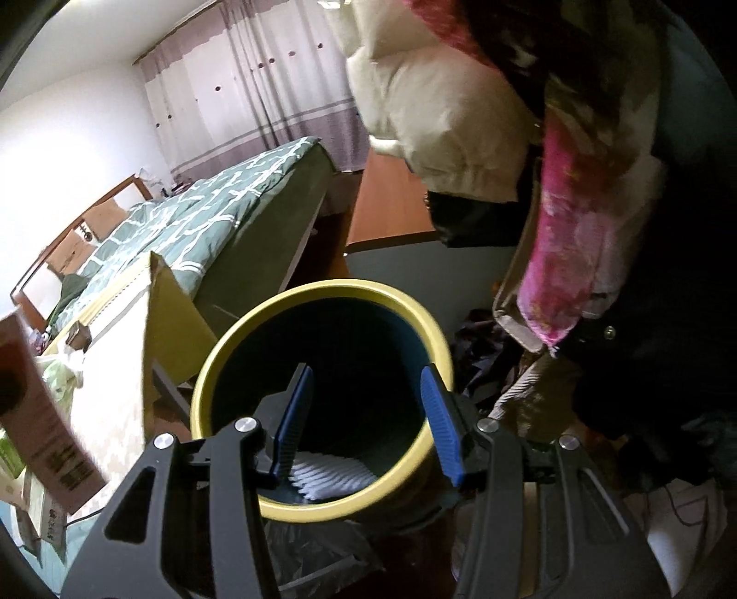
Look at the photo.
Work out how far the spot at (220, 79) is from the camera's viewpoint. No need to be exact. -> Estimated at 204cm.
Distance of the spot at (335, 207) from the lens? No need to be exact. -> Around 217cm.
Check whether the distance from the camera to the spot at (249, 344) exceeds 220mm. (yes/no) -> Yes.
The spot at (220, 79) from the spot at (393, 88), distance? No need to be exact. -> The distance is about 332cm.
